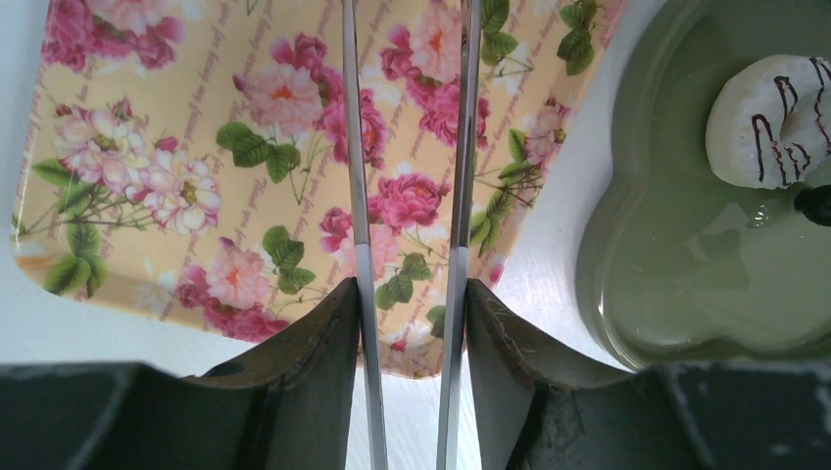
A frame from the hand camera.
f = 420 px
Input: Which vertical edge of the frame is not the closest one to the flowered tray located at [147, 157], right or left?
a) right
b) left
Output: a)
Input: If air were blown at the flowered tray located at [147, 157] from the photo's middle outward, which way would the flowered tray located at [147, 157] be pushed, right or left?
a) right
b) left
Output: b)
